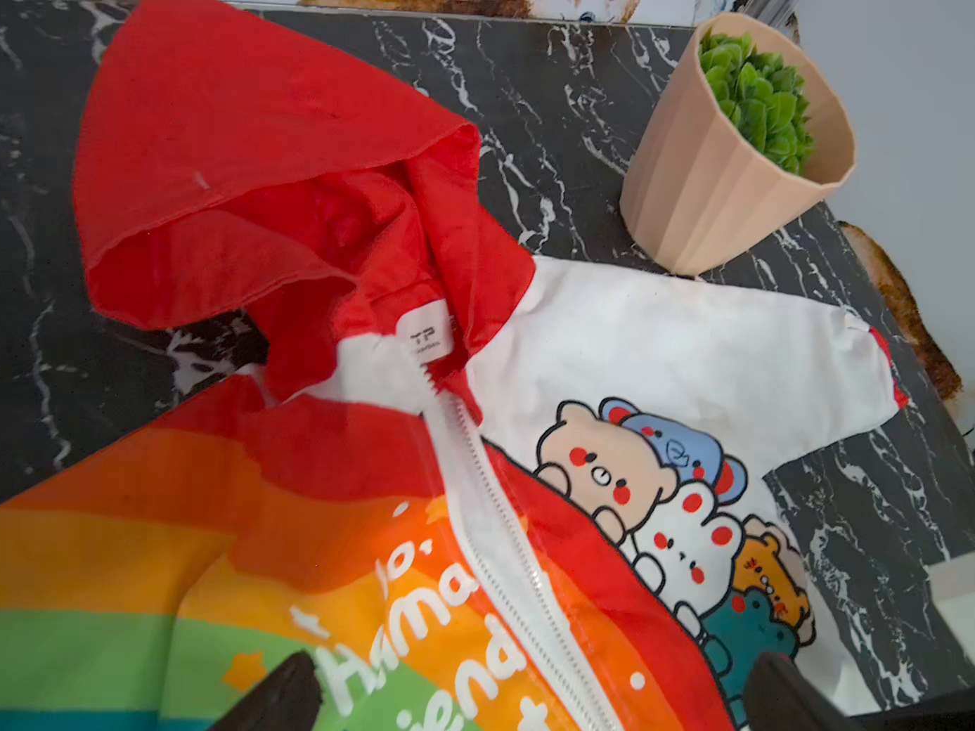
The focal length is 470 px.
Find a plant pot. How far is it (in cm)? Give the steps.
Pixel: (708, 197)
Opposite edges: (673, 73), (775, 228)
Size in pixels = sqrt((775 - 673)^2 + (228 - 73)^2) = 186 px
Real size: about 11.7 cm
Depth = focal length * real size / size in pixels = 470 * 11.7 / 186 = 29.6 cm
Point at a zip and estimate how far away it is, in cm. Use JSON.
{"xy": [521, 595], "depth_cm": 26.1}
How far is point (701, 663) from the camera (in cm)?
28.3
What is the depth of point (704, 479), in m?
0.316
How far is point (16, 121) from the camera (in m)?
0.252
